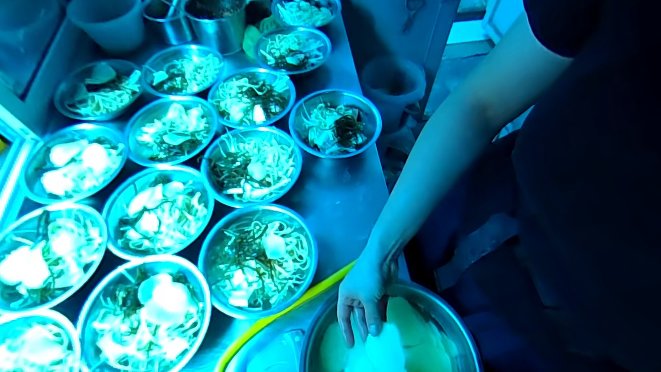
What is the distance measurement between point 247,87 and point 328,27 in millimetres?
311

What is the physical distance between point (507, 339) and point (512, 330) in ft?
0.069

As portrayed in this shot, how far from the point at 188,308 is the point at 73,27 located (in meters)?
0.751

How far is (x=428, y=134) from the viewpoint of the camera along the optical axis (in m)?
0.400

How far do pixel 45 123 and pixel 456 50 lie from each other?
206.0cm

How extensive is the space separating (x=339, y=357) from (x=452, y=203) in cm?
27.6

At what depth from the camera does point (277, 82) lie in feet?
2.507

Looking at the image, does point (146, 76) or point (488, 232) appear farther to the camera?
point (146, 76)

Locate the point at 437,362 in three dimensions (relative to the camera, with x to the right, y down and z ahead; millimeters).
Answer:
(153, 251, 473)

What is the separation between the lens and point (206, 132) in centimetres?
70.6

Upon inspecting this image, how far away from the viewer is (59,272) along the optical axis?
1.757 ft

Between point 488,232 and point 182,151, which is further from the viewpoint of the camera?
point 182,151

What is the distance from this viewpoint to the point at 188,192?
64.0cm

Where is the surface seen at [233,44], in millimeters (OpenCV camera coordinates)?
(-254, -369, 867)

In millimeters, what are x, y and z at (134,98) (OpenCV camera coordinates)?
(-441, -197, 748)

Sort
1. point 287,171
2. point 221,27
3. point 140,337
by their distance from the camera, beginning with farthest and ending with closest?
point 221,27 > point 287,171 > point 140,337

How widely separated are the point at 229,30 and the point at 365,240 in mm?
626

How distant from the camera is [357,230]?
62.9 cm

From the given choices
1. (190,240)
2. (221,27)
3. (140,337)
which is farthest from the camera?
(221,27)

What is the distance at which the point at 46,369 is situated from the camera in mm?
462

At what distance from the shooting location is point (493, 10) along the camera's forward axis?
1.990 meters

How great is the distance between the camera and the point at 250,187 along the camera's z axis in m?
0.624

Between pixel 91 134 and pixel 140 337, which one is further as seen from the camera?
pixel 91 134
